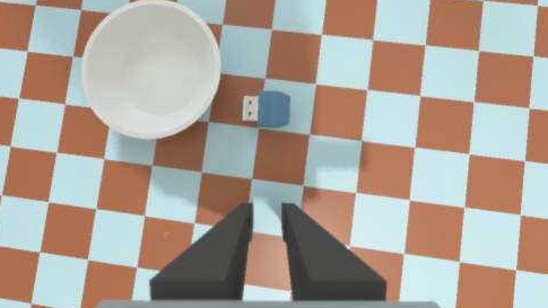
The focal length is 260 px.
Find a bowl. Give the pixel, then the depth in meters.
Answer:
(150, 69), 0.150 meters

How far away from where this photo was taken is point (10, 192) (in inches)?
6.02

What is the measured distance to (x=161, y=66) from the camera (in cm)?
15.0

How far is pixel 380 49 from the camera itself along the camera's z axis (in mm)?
154

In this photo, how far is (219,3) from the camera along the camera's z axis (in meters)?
0.155

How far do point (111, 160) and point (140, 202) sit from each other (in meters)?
0.032

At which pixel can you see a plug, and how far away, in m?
[267, 108], 0.145 m

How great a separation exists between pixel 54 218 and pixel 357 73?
203 millimetres

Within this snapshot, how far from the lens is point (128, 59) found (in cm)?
15.0

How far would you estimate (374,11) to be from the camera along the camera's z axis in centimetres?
15.5

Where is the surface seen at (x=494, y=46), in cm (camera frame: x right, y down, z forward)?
(12.8, -6.3, 15.4)

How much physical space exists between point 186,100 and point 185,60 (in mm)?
25

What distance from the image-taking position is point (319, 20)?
15.5 cm

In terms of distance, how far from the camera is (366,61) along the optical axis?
15.4 centimetres

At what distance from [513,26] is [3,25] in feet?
1.028

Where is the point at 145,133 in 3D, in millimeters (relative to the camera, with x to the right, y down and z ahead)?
(-71, -11, 137)
